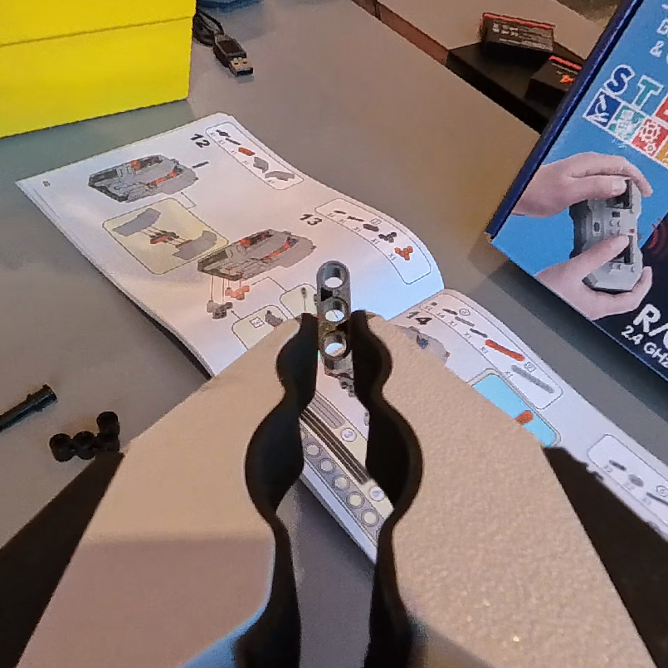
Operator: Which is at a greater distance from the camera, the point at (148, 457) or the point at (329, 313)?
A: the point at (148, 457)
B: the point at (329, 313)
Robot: B: the point at (329, 313)
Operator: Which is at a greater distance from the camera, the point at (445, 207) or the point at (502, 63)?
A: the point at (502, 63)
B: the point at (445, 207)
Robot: A: the point at (502, 63)
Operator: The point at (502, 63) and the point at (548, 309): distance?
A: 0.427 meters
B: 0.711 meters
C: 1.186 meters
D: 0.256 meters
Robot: D: 0.256 meters
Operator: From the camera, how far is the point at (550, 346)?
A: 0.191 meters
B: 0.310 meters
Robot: B: 0.310 meters
